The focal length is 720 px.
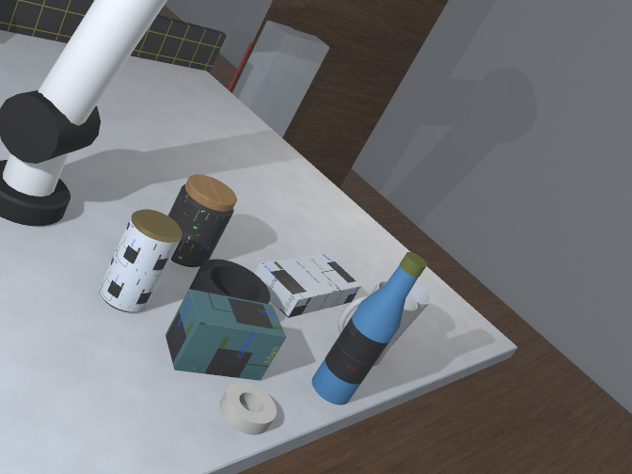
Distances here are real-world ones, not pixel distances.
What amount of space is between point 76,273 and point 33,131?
0.19 metres

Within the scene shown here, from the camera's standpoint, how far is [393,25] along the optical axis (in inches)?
107.43

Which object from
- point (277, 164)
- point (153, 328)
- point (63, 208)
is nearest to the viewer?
point (153, 328)

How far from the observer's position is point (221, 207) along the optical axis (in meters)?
1.04

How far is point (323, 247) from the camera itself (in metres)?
1.37

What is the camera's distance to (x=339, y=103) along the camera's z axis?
2.82 meters

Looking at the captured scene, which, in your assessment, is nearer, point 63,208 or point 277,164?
point 63,208

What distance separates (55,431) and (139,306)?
23.4cm

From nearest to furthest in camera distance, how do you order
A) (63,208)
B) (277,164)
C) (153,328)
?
(153,328)
(63,208)
(277,164)

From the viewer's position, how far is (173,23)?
69.64 inches

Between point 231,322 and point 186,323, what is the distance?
0.05m

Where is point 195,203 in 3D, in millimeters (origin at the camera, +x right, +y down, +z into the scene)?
(-173, -48, 1038)

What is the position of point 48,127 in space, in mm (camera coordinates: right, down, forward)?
(-335, -137, 913)

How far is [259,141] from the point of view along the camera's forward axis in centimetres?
168.6

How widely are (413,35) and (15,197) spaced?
2.18 meters

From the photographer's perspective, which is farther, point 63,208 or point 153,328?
point 63,208

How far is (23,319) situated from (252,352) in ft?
0.89

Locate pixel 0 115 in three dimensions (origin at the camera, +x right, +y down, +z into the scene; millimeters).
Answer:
(-400, -155, 927)

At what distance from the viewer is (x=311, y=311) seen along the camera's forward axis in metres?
1.15

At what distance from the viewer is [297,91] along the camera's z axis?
248.0 cm

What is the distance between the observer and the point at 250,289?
41.50 inches

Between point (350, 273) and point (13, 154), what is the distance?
2.060 ft
